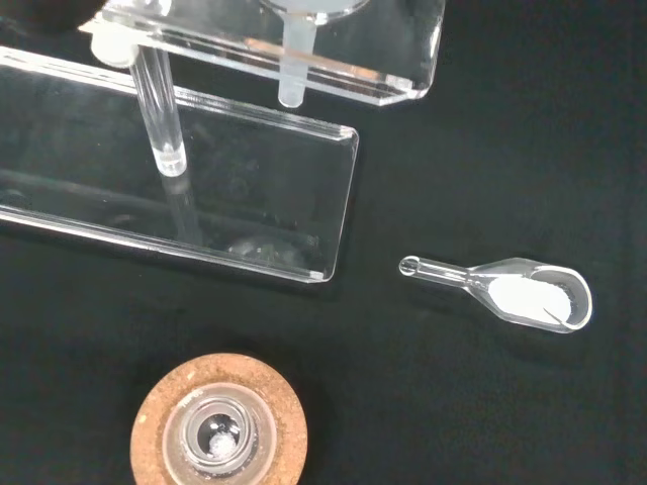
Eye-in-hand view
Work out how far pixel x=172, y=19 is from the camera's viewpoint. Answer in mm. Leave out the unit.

173

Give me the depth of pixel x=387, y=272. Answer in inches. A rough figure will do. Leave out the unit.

13

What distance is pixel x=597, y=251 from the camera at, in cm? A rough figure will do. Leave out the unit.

37

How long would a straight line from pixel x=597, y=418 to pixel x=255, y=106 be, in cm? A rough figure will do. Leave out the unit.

26

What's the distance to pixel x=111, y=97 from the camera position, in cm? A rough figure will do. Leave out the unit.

35

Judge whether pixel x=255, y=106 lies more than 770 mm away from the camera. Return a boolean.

false

